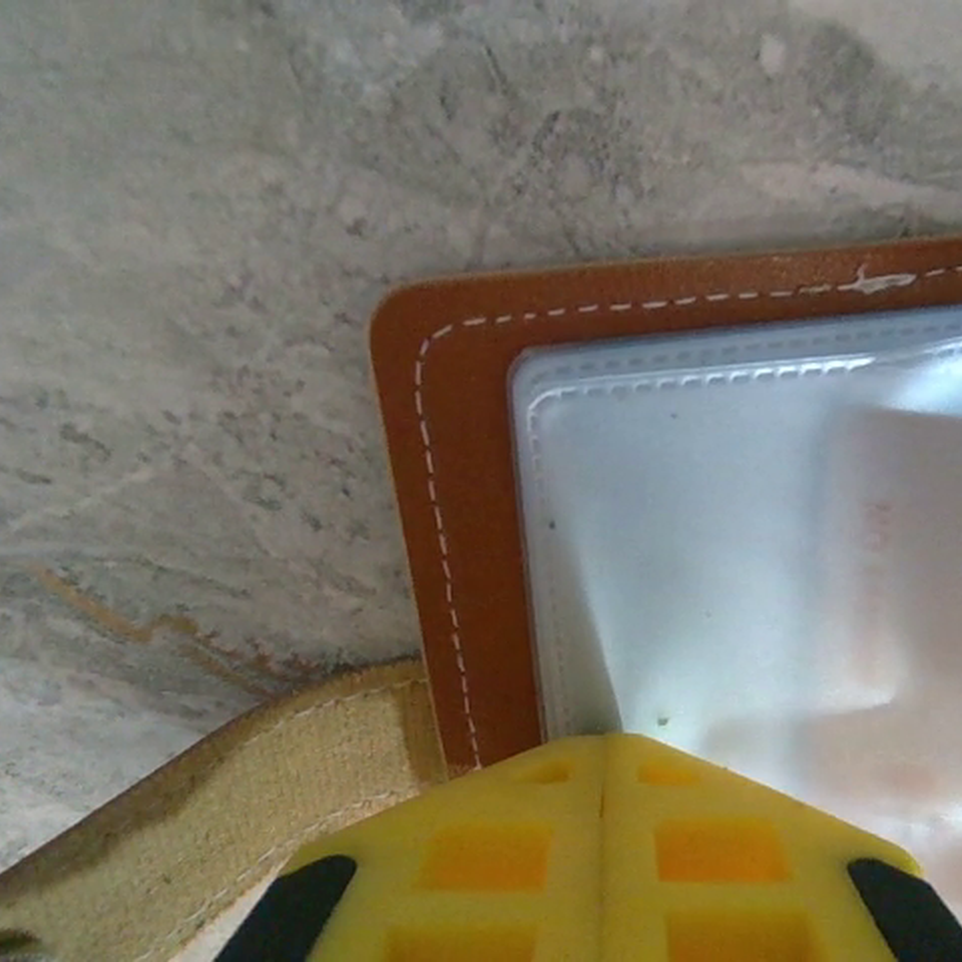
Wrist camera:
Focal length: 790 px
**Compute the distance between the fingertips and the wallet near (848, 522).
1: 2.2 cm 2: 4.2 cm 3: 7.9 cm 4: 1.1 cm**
2

